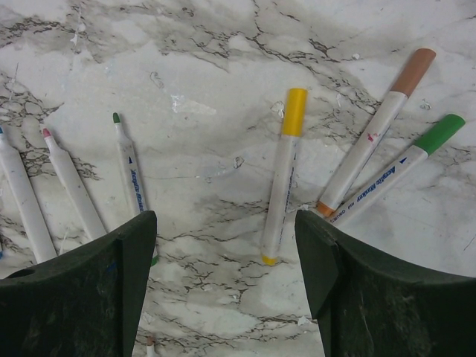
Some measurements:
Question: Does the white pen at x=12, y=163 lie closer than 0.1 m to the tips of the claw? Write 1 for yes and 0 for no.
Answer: 0

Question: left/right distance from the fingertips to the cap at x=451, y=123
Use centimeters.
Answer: 14.5 to the right

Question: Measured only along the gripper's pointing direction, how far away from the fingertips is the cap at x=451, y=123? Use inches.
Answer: 2.5

